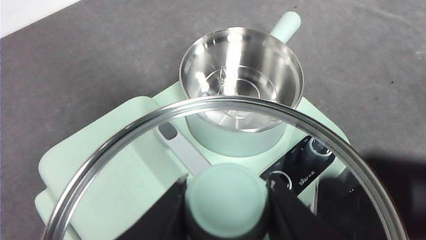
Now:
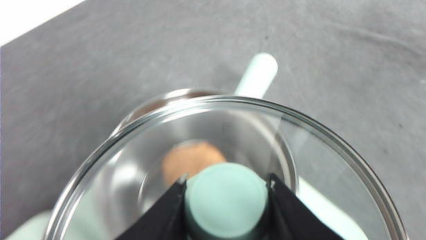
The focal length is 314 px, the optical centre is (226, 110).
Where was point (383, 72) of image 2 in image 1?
[386, 42]
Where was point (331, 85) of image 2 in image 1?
[342, 47]
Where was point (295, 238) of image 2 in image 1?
on the gripper
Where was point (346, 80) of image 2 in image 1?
[355, 45]
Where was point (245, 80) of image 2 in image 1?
[274, 30]
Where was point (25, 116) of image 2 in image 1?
[113, 45]
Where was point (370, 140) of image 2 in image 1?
[366, 89]
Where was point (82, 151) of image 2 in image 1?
[153, 73]
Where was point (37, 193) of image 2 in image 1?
[122, 96]
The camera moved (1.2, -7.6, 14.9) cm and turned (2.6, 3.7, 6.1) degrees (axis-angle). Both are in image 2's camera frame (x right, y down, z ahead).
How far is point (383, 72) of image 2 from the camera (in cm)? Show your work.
In image 1: (386, 42)
Lens distortion: small
With the camera's turn undone = (386, 42) rotated by (-2.6, -3.7, -6.1) degrees = (353, 44)
Shift in x = 353 - 383 = -30 px
Pixels from centre = 353 - 226 = 127 px
Depth = (focal length * move right - pixels from centre * move ahead) / shift = (314 * 1.2 - 127 * 14.9) / (-30) = (376.8 - 1892.3) / (-30) = -1515.5 / (-30) = 50.5 cm
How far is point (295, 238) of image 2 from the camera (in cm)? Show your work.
In image 1: it moves with the camera, so can't triangulate
Depth by eye: about 8.1 cm
